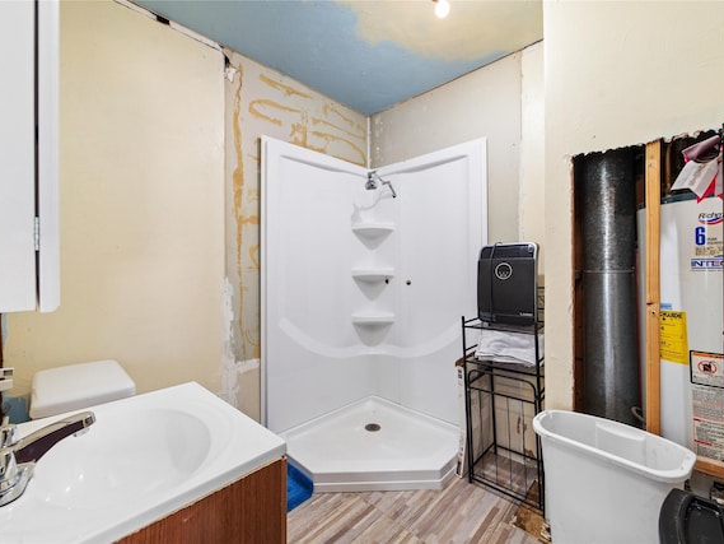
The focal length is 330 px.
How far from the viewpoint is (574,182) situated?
121 centimetres

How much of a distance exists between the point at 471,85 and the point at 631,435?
1.90 m

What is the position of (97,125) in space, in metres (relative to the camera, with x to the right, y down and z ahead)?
(-1.08, -0.60, 1.38)

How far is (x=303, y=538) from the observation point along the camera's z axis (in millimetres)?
1326

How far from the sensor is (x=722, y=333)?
902mm

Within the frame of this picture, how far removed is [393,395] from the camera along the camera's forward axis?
2.34 metres

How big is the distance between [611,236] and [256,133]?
5.90 feet

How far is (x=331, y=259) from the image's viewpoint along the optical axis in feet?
7.34

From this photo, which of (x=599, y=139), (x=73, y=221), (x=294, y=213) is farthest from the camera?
(x=294, y=213)

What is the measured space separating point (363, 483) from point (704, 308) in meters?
1.51

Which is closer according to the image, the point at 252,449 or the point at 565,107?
the point at 252,449

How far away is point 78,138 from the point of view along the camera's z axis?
134cm

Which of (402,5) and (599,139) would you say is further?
(402,5)

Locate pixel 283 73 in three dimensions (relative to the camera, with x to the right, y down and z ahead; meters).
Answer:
(-0.47, -1.20, 2.00)

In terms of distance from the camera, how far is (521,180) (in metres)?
1.76

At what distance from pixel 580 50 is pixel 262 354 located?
2.00 meters

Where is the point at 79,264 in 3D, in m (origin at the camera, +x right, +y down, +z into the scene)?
(-1.12, -0.03, 1.34)

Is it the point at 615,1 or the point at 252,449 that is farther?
the point at 615,1

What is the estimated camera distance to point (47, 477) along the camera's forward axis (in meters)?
0.71

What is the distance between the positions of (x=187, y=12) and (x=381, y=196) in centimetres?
143

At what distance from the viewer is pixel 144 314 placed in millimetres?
1496

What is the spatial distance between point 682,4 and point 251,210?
1.90 metres

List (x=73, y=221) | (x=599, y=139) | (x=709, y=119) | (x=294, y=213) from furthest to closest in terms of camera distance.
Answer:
(x=294, y=213)
(x=73, y=221)
(x=599, y=139)
(x=709, y=119)
